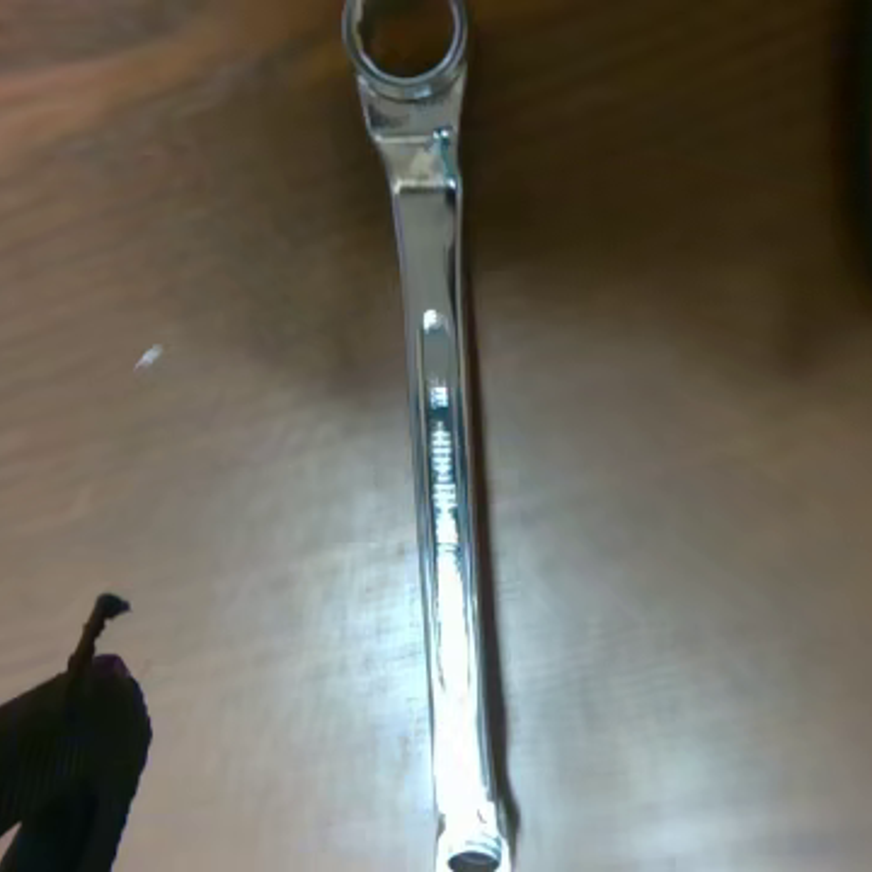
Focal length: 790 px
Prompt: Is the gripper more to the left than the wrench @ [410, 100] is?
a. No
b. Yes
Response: a

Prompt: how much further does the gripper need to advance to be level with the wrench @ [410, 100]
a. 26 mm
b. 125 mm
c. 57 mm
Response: c

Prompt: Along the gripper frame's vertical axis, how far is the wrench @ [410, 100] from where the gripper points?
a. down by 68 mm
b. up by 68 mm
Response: b

